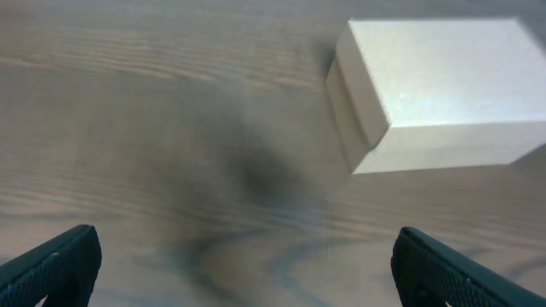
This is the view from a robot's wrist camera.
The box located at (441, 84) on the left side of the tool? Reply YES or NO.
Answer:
NO.
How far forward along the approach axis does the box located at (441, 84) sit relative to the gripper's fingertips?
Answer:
20.6 centimetres.
